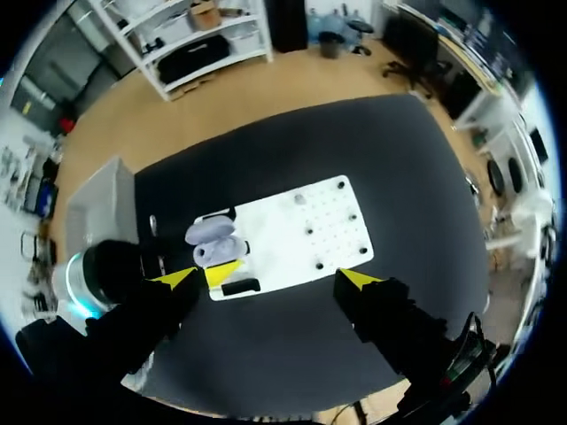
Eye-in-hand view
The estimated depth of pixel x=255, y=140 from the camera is 14.8 inches.
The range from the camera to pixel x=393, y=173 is 12.8 inches.
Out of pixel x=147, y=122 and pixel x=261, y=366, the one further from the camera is pixel x=147, y=122.
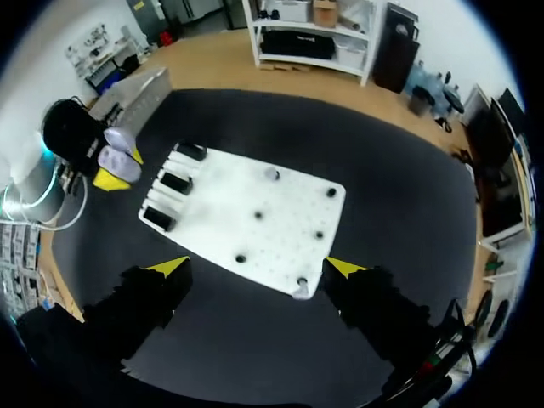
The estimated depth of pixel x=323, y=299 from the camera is 7.6 inches.
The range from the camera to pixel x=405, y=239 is 7.9 inches.
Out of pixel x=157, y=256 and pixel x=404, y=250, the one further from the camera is pixel x=157, y=256.
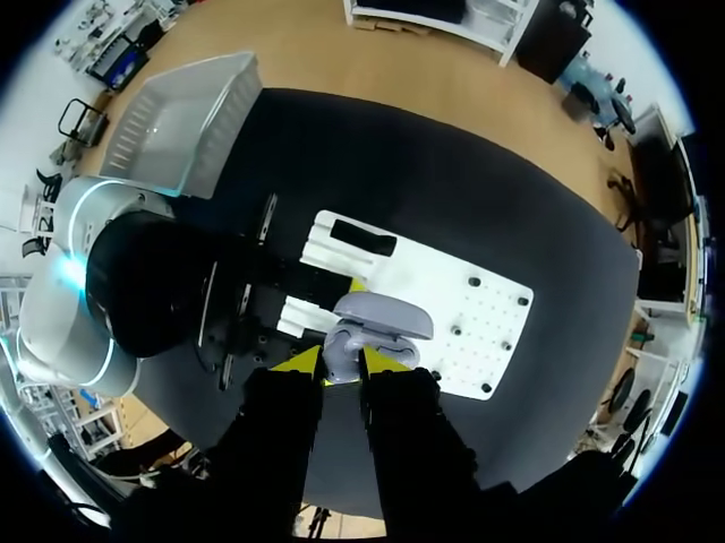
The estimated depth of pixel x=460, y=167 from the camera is 10.6 inches.
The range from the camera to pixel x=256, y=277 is 5.0 inches.
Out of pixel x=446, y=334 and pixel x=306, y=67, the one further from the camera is pixel x=306, y=67.
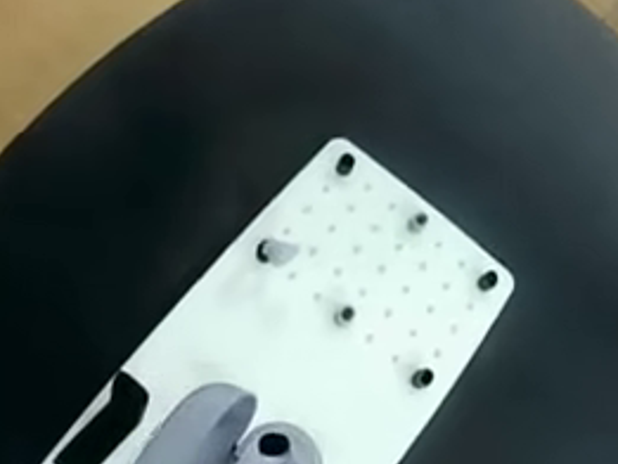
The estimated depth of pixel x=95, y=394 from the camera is 10.4 inches.
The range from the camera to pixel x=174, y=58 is 14.3 inches.
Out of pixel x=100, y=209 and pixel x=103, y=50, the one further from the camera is pixel x=103, y=50.
